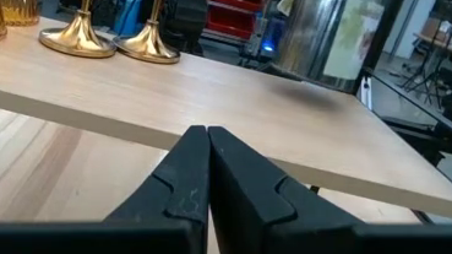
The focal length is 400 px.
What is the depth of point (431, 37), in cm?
457.5
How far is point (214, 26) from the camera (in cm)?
489.0
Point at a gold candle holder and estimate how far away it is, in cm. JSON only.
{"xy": [142, 46], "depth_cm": 36.9}
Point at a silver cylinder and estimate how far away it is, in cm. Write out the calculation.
Location: (336, 15)
Endpoints: (289, 16), (370, 44)
Size in the image = sqrt((370 - 289)^2 + (44 - 16)^2) = 86 px
Real size ≈ 7.4 cm
Distance = focal length * real size / size in the image = 400 * 7.4 / 86 = 34.4 cm
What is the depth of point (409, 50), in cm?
470.2
